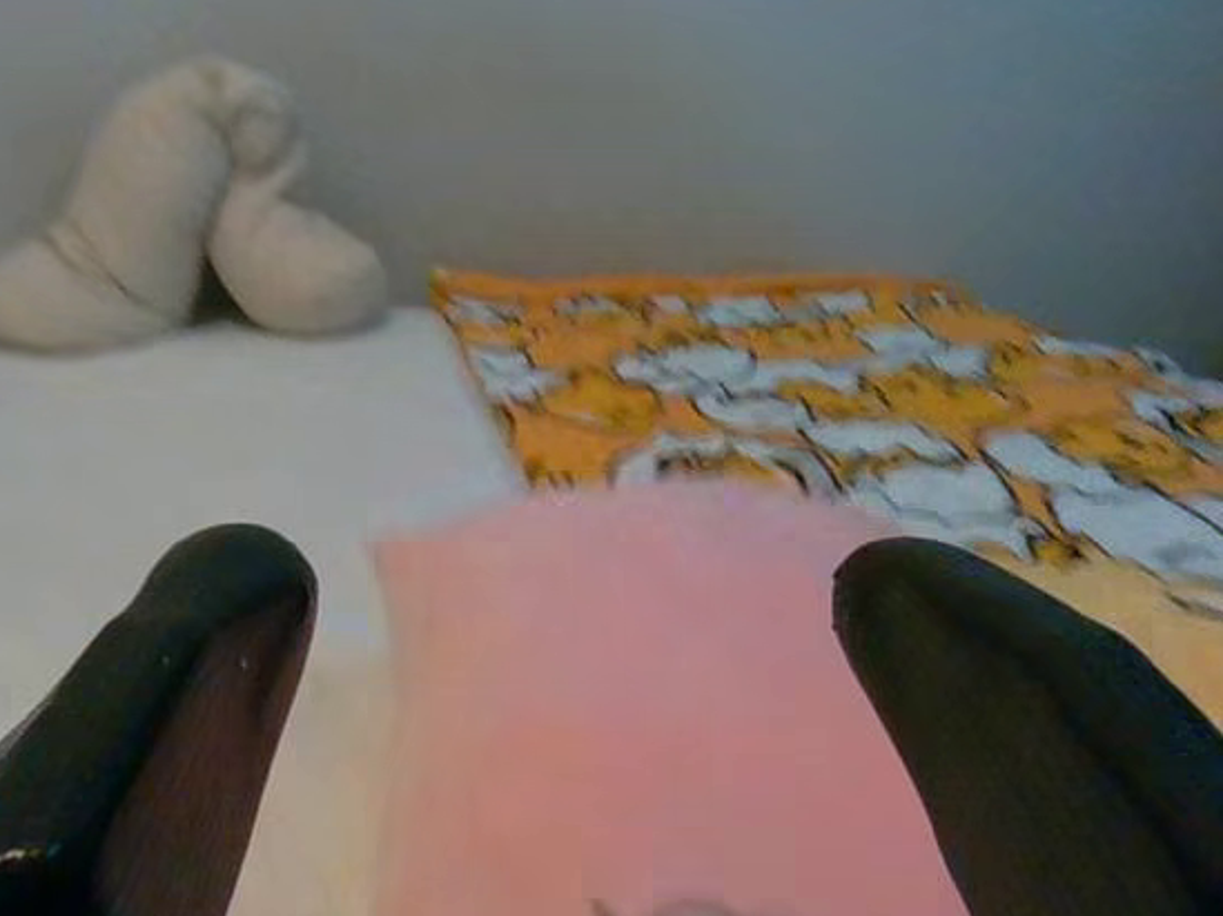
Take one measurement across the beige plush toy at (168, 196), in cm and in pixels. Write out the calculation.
Real size ≈ 27.4 cm
Edges: (159, 73), (179, 324)
Size in pixels = sqrt((179 - 159)^2 + (324 - 73)^2) = 252 px
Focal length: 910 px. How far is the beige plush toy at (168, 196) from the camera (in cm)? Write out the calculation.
Depth = focal length * real size / size in pixels = 910 * 27.4 / 252 = 98.9 cm
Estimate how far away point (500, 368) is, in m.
0.934
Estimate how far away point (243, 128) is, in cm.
100.4
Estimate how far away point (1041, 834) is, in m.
0.071
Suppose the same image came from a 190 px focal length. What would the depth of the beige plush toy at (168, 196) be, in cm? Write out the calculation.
Depth = focal length * real size / size in pixels = 190 * 27.4 / 252 = 20.7 cm
